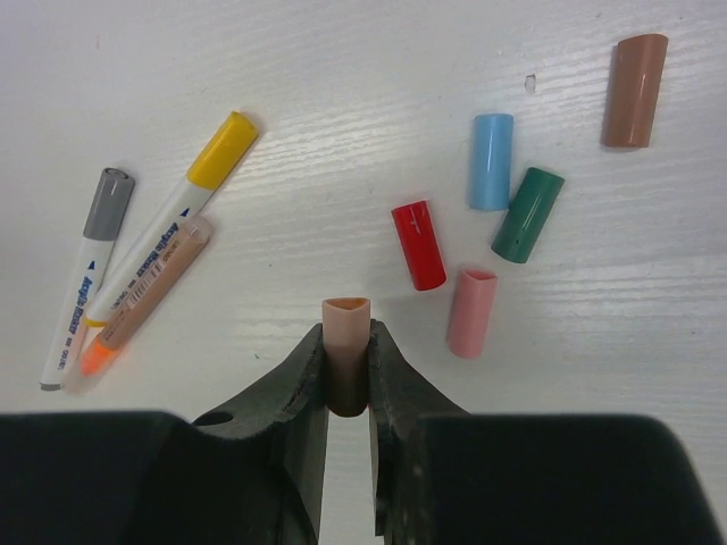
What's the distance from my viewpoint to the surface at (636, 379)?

That's 15.5 cm.

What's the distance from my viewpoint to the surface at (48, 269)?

That's 21.4 cm.

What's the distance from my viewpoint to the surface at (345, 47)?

That's 15.3 cm.

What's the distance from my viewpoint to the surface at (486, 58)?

That's 14.3 cm.

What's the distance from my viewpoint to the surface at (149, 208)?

That's 19.0 cm.

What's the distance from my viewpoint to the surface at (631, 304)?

That's 15.0 cm.

